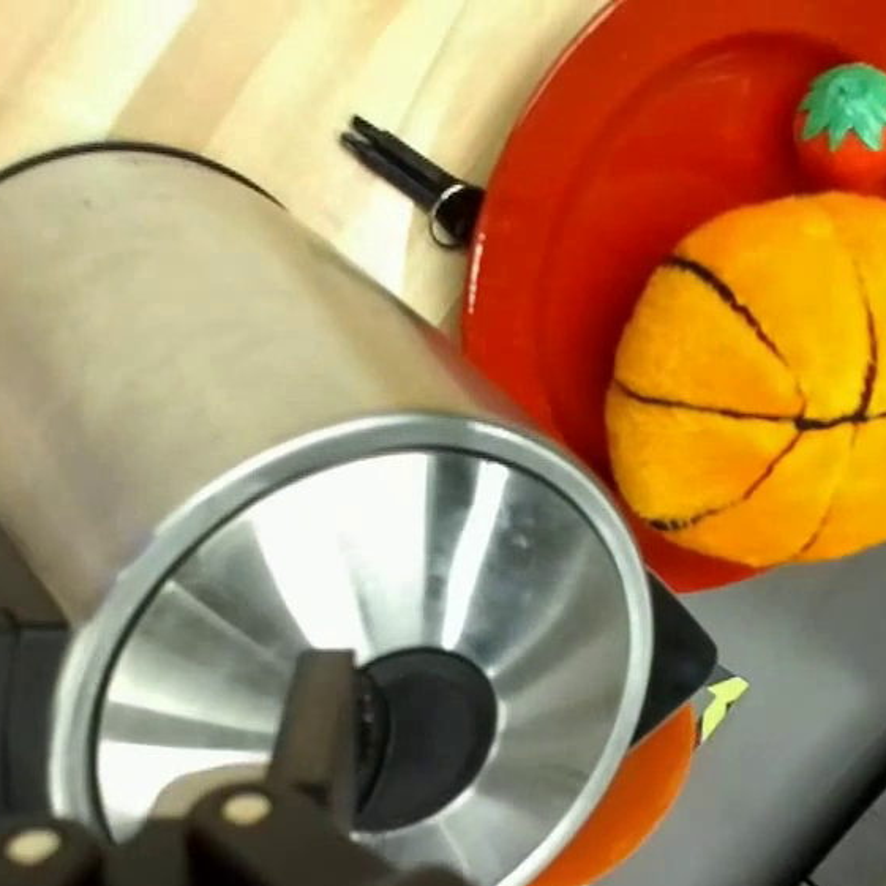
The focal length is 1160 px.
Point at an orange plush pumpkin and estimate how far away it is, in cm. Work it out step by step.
Position in the image: (812, 378)
Edges: (747, 567), (851, 193)
Span in pixels = √((851 - 747)² + (567 - 193)²) = 388 px
Real span ≈ 14.0 cm
Depth = focal length × real span / span in pixels = 1160 × 14.0 / 388 = 41.9 cm
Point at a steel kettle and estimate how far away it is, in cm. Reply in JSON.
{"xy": [165, 334], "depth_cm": 22.1}
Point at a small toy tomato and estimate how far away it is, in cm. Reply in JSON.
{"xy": [853, 133], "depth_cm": 43.5}
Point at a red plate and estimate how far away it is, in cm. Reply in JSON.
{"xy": [558, 204], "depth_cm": 41.8}
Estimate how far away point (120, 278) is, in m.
0.249
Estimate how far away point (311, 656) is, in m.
0.152
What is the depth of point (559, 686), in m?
0.225
